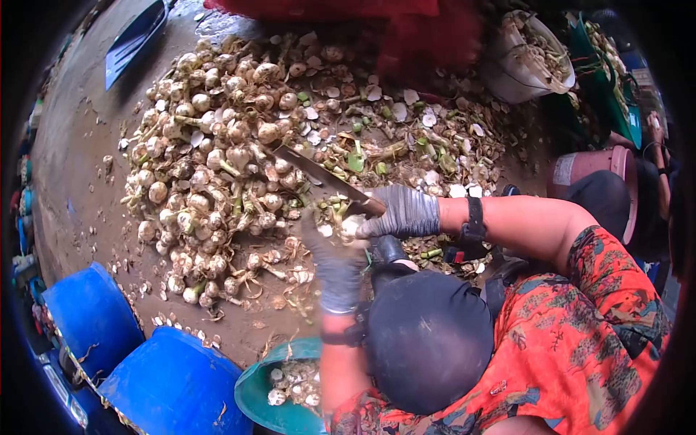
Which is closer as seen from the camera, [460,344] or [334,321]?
[460,344]

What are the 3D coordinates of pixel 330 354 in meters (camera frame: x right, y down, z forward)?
(-0.027, 0.199, 0.306)

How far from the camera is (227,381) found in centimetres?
52.3

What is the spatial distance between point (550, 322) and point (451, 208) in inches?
7.73

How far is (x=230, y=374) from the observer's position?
1.840 ft

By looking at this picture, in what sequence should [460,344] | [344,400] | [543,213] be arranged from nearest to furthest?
[460,344] → [543,213] → [344,400]

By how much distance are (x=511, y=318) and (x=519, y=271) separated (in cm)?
19.1

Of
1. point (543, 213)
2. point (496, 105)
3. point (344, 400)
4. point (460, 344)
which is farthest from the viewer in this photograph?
point (496, 105)

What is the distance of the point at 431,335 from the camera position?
0.159 meters

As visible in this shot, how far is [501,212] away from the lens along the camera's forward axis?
25.0 cm

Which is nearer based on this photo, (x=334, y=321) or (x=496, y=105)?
(x=334, y=321)

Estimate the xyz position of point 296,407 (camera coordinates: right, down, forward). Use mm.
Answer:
(-193, 679, 619)

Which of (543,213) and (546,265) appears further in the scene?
(546,265)

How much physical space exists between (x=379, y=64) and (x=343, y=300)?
52.3 cm

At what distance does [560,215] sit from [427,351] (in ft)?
0.925

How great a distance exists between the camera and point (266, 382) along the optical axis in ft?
1.987

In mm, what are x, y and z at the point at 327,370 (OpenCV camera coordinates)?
(-33, 230, 303)

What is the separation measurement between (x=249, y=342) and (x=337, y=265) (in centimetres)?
54.3

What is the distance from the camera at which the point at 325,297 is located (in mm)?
316

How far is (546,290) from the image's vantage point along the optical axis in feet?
0.531

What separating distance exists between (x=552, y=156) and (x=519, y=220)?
26.26 inches

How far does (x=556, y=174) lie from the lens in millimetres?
513

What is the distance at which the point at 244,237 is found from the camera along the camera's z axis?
22.33 inches
